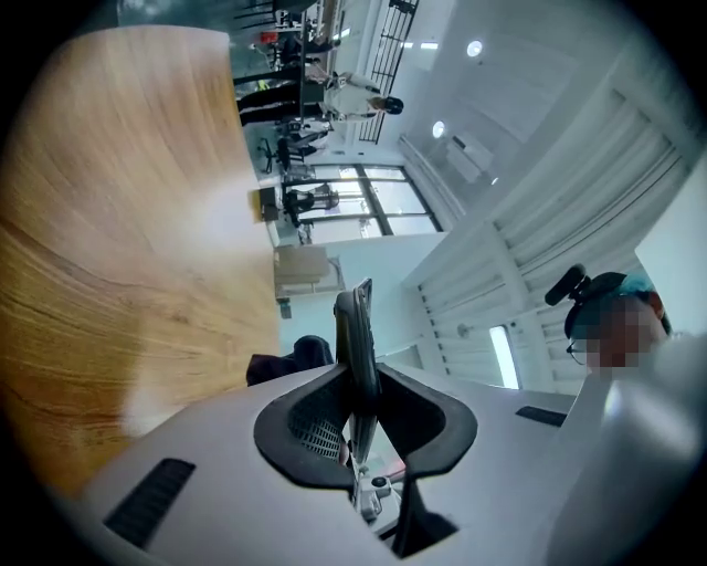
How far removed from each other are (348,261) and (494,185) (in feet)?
8.379

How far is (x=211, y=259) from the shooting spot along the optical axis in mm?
306

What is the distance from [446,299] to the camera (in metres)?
2.520

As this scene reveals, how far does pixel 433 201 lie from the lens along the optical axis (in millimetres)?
4601

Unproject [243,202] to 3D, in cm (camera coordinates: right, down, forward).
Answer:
(-42.5, -29.1, 51.9)

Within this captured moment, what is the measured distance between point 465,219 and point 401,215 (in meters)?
3.011

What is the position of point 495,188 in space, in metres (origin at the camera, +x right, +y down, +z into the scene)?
(1.289, -0.871, 1.193)

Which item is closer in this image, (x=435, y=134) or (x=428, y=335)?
(x=428, y=335)

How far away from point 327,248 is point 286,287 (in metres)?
1.143

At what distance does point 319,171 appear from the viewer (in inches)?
178.17

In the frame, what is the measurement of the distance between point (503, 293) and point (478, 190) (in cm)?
370.6

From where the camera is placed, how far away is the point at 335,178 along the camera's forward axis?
4514 millimetres

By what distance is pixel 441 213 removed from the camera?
4.412 meters

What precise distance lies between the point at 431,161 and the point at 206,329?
22.580ft

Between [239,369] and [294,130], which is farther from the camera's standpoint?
[294,130]

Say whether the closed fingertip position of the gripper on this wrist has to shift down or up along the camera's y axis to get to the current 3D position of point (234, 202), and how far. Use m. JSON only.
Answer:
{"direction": "up", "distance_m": 0.307}

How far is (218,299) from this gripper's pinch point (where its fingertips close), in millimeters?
382

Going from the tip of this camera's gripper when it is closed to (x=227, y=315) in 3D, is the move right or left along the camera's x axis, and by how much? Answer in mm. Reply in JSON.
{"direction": "left", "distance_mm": 324}

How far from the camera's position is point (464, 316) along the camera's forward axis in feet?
7.214

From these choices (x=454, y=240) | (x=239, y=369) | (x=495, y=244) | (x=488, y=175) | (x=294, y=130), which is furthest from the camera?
(x=488, y=175)

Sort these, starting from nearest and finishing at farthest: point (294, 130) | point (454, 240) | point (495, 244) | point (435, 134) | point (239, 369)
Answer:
point (239, 369) < point (495, 244) < point (454, 240) < point (294, 130) < point (435, 134)

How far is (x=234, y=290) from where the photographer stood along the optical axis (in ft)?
1.323

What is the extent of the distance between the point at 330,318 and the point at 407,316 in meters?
1.417

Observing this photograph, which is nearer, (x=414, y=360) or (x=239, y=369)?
(x=239, y=369)

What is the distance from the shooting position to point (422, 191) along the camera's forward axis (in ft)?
16.277

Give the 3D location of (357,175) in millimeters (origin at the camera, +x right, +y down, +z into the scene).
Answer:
(-26, -3330, 4757)

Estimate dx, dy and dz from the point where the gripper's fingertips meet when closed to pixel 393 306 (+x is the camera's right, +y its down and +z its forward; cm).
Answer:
(66.1, 43.1, 297.3)
